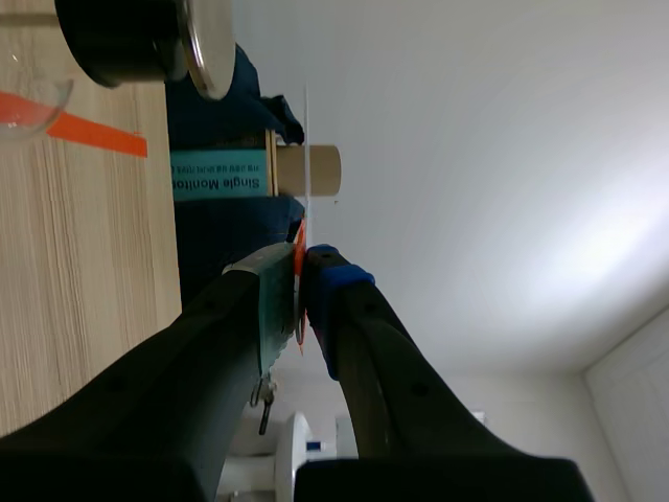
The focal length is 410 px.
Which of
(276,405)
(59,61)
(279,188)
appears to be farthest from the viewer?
(276,405)

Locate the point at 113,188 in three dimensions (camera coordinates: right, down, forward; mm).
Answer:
(-196, -52, 349)

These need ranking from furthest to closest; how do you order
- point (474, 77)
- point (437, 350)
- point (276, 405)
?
point (276, 405), point (437, 350), point (474, 77)

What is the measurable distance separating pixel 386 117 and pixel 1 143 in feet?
2.898

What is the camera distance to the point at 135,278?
0.386 metres

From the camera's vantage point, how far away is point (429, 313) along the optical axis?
1.801 metres

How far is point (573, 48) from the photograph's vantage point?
875 mm

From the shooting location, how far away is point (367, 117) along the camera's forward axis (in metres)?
1.016

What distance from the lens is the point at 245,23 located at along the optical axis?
84.2cm

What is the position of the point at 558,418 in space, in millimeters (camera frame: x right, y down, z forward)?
(1219, 953, 2262)

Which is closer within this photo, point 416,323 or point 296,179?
point 296,179

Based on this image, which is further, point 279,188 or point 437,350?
point 437,350

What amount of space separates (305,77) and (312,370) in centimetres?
177.9

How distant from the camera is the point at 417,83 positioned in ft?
3.096

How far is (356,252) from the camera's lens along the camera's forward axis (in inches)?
57.33

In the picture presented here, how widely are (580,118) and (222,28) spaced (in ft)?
3.639

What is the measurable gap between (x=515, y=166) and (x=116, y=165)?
104.7 centimetres

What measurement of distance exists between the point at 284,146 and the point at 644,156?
3.395 ft

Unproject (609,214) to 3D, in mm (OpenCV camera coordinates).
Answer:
(851, -107, 1278)

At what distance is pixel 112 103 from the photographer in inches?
13.85

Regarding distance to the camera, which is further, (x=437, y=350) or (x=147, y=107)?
(x=437, y=350)

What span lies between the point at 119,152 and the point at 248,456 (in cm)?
225.9

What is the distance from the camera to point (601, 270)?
1.512 meters
